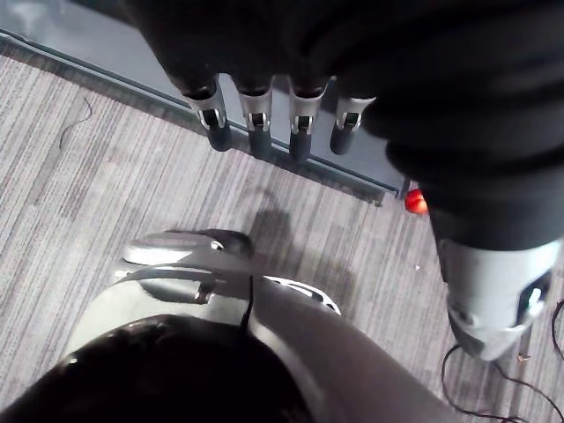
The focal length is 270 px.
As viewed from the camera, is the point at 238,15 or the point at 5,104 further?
the point at 5,104

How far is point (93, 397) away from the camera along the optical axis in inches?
3.78

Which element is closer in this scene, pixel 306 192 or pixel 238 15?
pixel 238 15

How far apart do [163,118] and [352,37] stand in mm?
592

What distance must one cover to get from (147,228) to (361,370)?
52.2 centimetres

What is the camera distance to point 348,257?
0.617 meters

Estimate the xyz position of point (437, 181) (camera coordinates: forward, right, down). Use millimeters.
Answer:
(70, 38, -10)

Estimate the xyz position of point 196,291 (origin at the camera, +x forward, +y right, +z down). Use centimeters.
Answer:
(15.3, -5.4, 4.1)

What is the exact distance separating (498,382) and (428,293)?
0.942 feet

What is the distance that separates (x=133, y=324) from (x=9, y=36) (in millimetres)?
544

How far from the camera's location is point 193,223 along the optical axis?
1.807ft

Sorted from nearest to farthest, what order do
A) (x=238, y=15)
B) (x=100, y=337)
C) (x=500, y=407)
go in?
(x=238, y=15) → (x=100, y=337) → (x=500, y=407)

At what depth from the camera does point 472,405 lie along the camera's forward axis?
64.0cm

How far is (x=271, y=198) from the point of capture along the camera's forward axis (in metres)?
0.595

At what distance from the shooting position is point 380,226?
25.07 inches

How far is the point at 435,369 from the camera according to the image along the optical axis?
24.81 inches

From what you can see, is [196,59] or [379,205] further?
[379,205]

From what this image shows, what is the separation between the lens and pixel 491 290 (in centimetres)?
8.4

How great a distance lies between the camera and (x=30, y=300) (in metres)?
0.472

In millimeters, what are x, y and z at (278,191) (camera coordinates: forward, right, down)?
(601, -26, -62)

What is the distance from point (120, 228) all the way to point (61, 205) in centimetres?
10.7

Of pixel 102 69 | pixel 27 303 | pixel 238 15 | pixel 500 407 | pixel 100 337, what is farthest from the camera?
pixel 500 407

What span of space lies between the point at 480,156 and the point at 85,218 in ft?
2.022
